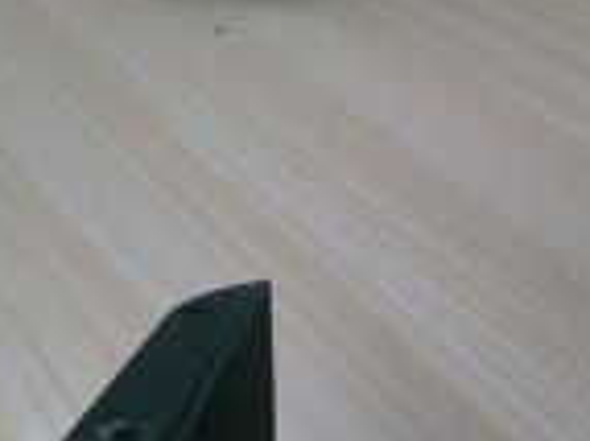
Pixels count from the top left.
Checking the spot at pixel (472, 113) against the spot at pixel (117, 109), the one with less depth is the spot at pixel (472, 113).
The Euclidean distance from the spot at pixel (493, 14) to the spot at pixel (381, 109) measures 0.03 meters.
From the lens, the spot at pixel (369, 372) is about 0.15 meters away.
